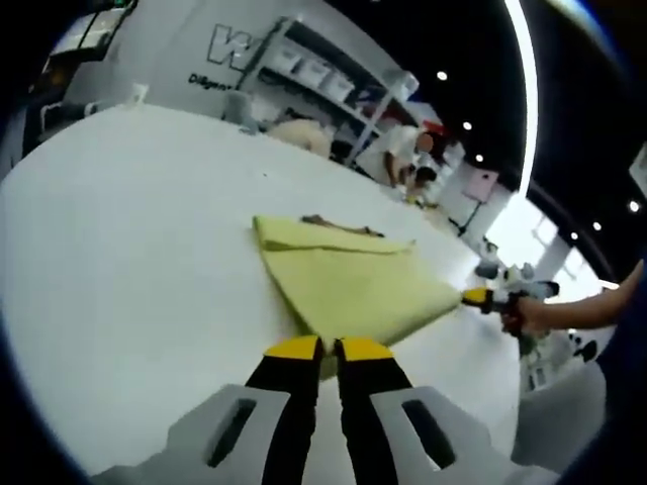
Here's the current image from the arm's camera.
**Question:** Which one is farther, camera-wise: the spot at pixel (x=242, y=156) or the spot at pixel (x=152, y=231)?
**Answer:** spot at pixel (x=242, y=156)

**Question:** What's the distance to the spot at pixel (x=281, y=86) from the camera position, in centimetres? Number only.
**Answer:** 201.0

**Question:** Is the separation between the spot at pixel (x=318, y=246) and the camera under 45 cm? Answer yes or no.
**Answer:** yes

